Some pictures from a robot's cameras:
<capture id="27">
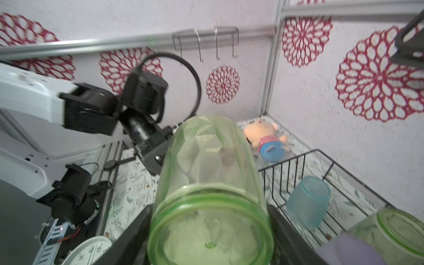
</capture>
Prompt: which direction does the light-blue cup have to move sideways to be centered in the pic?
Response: left

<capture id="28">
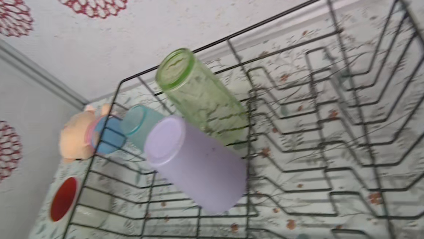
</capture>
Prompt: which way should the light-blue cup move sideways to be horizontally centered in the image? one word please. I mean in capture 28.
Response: right

